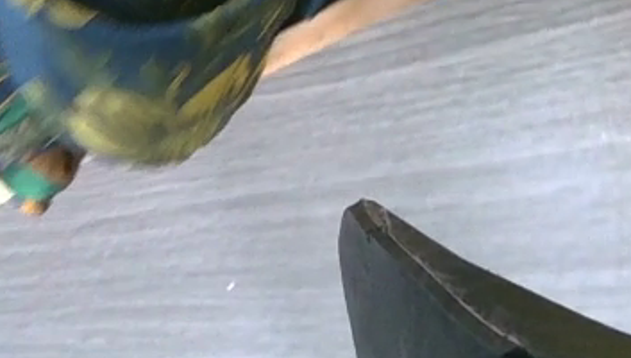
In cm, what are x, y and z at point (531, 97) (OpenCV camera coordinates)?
(5.4, -2.1, 20.7)

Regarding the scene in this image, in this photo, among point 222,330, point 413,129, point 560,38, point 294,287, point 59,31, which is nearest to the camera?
point 59,31

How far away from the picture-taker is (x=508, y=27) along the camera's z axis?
7.90 inches

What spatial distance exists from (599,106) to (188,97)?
0.12m

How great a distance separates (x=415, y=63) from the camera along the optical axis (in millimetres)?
213

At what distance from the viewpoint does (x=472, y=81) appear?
0.21 meters

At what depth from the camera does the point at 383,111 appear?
0.22 metres

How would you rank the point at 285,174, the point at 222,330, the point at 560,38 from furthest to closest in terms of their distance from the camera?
the point at 222,330 > the point at 285,174 > the point at 560,38

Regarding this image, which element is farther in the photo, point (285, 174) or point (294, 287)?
point (294, 287)

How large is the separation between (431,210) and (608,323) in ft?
0.18

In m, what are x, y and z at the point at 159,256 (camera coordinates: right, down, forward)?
(-0.058, 0.029, 0.284)

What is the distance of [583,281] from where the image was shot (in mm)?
228

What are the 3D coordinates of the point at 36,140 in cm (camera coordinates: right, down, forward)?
(-6.8, -0.9, 18.1)

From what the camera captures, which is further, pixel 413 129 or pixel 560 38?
pixel 413 129

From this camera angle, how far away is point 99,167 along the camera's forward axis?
0.899 feet

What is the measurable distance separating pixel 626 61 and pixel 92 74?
0.435 ft

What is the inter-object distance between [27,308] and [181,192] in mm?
116

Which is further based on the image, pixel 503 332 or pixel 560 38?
pixel 560 38

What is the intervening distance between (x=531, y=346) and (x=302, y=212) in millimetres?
171

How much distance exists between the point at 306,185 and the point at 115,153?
0.360ft

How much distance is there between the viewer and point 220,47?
0.396 ft

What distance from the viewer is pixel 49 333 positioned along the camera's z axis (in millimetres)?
332

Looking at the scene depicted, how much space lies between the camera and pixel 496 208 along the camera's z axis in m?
0.23
